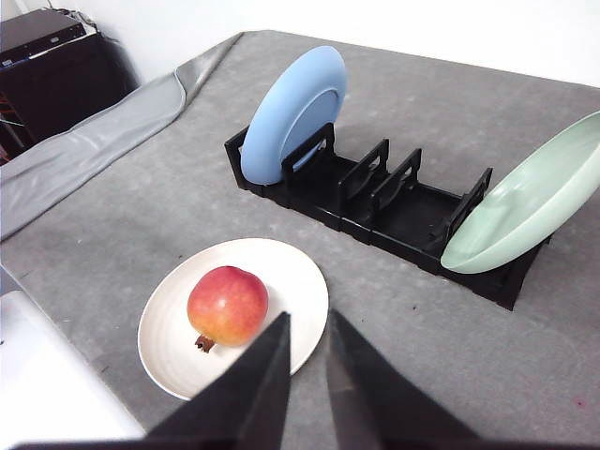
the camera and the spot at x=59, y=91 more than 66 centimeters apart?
yes
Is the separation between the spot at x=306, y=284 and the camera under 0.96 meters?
yes
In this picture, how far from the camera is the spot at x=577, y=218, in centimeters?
49.8 centimeters
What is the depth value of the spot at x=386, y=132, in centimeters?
68.0 centimeters
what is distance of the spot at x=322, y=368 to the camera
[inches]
16.1 inches
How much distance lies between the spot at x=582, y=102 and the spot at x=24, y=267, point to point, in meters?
0.843 meters
